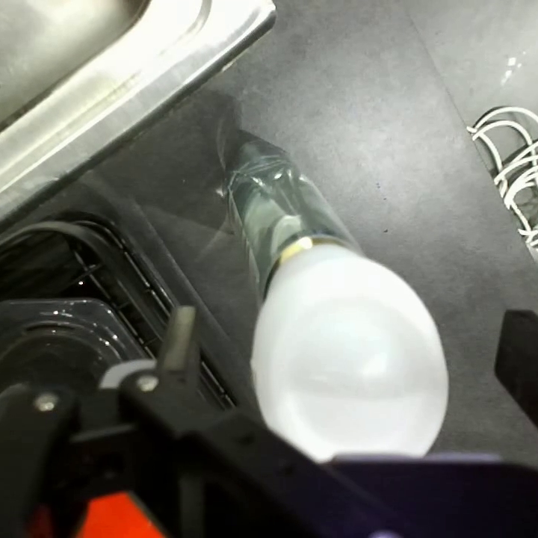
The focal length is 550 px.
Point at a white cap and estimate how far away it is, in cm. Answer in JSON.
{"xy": [350, 372], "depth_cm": 13.8}
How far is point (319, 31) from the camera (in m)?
0.311
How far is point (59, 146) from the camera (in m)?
0.314
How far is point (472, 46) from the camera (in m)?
1.175
